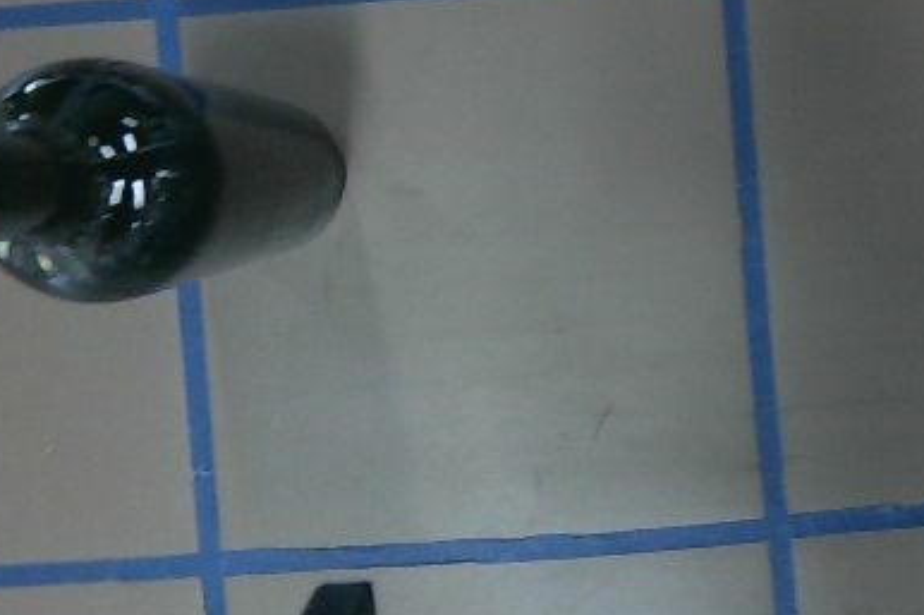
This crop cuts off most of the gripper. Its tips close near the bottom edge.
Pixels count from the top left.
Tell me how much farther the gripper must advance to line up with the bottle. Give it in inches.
5.3 inches forward.
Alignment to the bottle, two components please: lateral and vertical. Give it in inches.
You'd go 5.8 inches left and 2.0 inches up.
